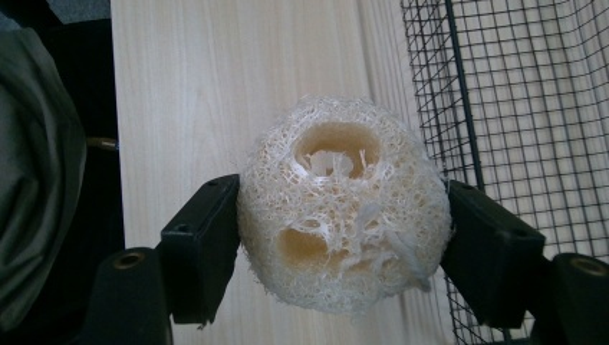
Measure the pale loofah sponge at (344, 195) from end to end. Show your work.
Real size ≈ 5.6 cm
Endpoints: (344, 99), (344, 312)
Size in the image = 312 - 99 = 213 px
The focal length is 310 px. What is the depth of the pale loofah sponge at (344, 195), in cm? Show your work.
Distance = focal length · real size / size in the image = 310 · 5.6 / 213 = 8.2 cm
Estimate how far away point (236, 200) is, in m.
0.09
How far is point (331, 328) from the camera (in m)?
0.24
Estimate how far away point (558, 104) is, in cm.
25.5
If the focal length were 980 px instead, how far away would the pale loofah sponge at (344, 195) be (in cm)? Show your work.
Distance = focal length · real size / size in the image = 980 · 5.6 / 213 = 25.8 cm
